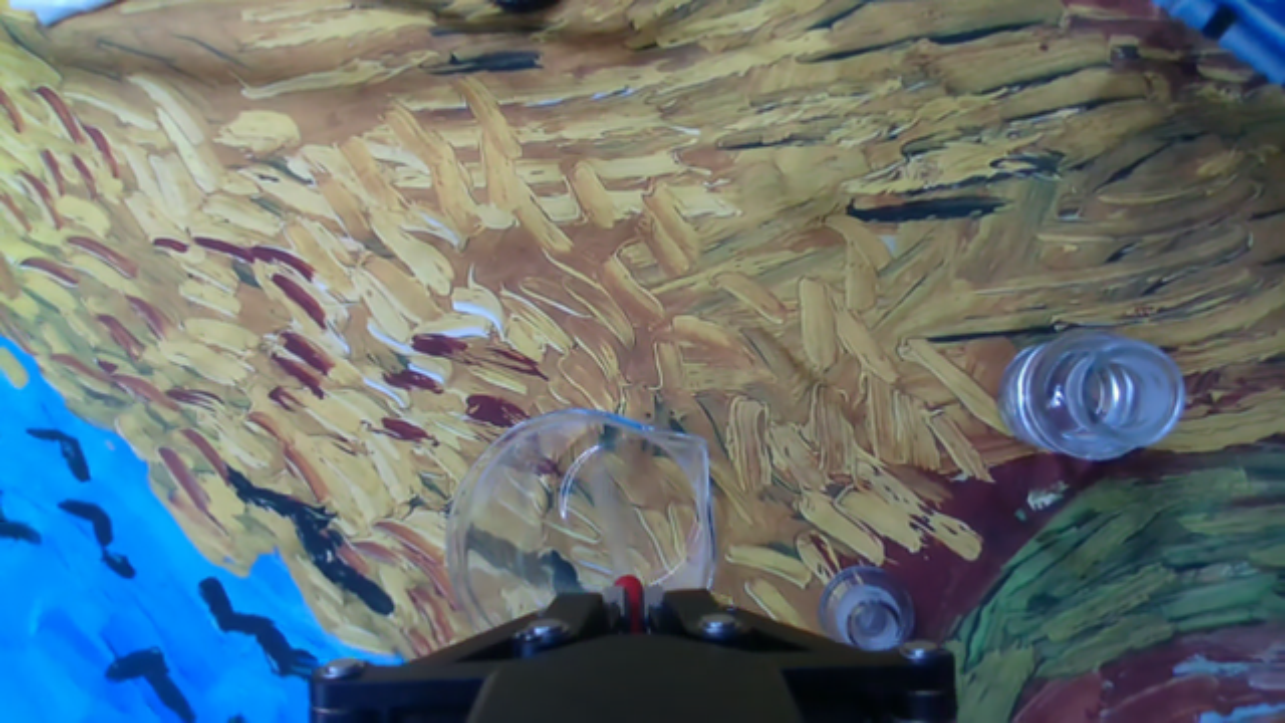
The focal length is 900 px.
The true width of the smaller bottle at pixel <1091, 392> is 1.7 inches.
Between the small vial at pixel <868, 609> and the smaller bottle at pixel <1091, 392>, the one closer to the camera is the smaller bottle.
